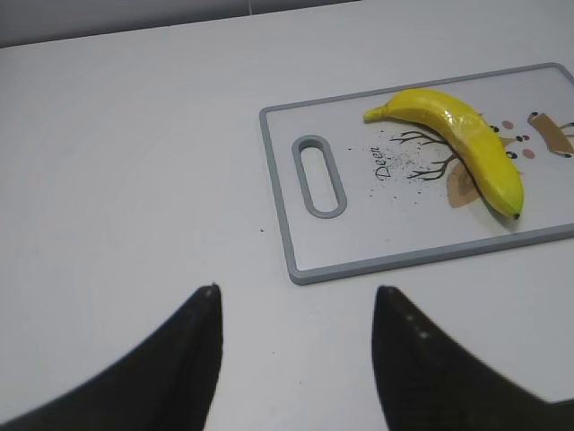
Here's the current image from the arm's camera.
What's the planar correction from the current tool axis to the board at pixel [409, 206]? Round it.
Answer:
4 inches right / 3 inches down.
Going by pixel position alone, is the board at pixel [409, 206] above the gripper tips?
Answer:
Yes.
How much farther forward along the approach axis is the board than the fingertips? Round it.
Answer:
11 inches.
